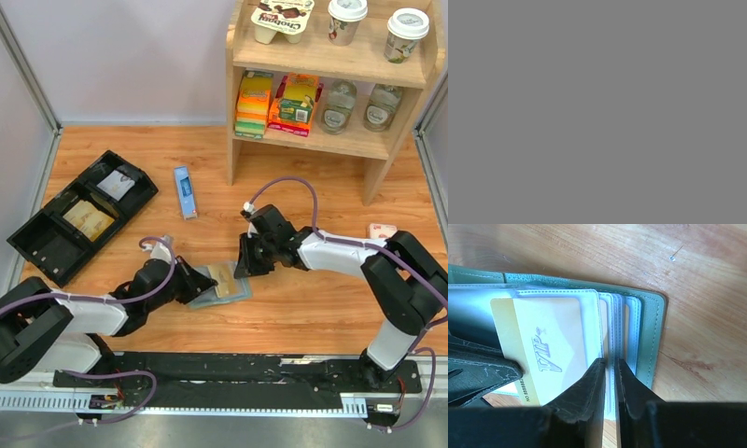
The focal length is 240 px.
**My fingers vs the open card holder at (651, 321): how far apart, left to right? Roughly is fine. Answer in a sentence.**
My estimate is 1 in to the right.

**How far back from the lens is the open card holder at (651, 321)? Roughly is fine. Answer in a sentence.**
The camera is 5 in from the open card holder at (651, 321).

